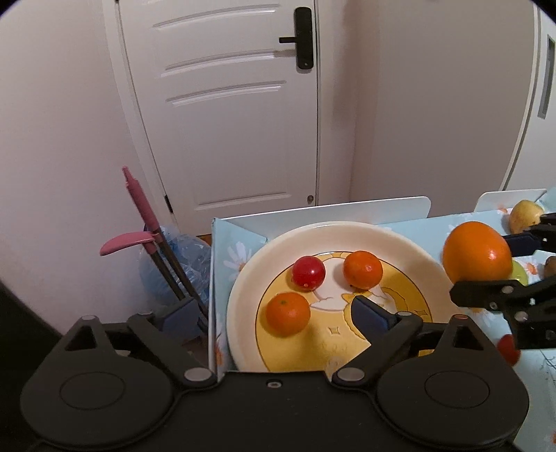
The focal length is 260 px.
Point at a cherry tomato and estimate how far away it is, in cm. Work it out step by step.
Location: (308, 270)
Opposite edges: (308, 255), (308, 290)
Size in the image = 290 - 255 = 35 px
Real size ≈ 3.2 cm
Depth = focal length · real size / size in the image = 260 · 3.2 / 35 = 23.8 cm
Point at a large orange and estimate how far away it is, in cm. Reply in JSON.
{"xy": [475, 253], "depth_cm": 13.0}
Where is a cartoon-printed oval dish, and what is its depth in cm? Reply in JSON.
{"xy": [414, 283], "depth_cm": 23.2}
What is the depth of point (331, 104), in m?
1.00
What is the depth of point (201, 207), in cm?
130.2
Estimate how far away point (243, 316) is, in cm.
20.7
